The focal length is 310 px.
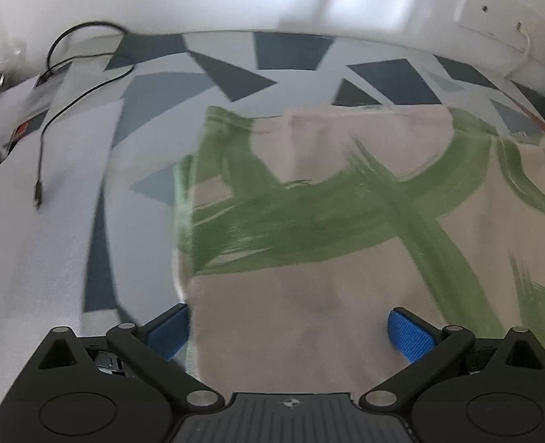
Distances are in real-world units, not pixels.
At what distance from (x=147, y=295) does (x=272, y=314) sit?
0.247ft

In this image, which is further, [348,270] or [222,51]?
[222,51]

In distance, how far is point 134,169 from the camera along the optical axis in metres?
0.22

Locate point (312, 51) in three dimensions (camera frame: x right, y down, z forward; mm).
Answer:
(47, -209, 332)

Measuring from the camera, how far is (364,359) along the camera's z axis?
13.3cm

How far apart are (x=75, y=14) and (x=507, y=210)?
57.2cm

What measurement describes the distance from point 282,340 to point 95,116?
0.28 meters

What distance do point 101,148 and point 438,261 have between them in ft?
0.89

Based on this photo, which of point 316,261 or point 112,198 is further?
point 112,198

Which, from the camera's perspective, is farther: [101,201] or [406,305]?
[101,201]

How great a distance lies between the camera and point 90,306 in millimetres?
158

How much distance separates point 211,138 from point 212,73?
0.431 feet

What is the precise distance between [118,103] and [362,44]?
1.049 feet

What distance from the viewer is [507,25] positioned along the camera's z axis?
0.31 m

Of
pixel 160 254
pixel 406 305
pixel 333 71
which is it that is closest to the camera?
pixel 406 305

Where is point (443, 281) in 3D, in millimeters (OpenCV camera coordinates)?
(99, 34, 154)

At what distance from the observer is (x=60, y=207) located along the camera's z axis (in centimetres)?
19.9

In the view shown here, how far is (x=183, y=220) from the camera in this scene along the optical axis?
0.18m

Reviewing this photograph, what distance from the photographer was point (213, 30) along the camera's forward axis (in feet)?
1.20

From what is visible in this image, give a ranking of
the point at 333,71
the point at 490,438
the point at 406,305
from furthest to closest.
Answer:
1. the point at 333,71
2. the point at 406,305
3. the point at 490,438

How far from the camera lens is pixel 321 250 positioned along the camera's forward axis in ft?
0.54

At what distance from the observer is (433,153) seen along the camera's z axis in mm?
215

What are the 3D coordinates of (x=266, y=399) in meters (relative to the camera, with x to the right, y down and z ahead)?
(-0.002, 0.039, 0.059)
